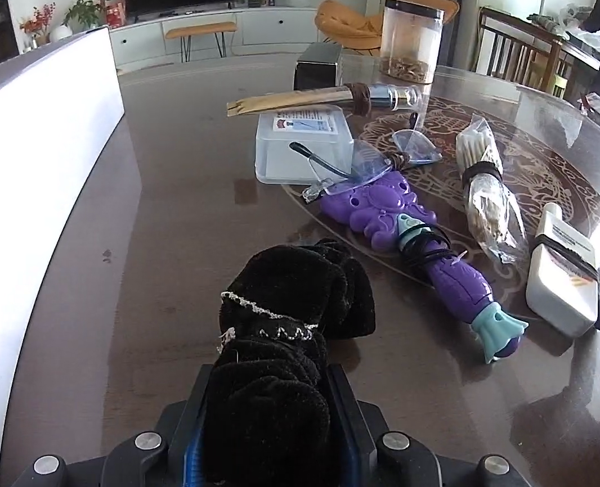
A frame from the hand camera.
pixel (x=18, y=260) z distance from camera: 5.0 in
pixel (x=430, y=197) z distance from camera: 8.7 in
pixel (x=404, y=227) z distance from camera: 6.5 in
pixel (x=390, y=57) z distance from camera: 17.0 in
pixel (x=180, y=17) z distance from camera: 81.6 in
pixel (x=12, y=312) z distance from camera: 4.6 in
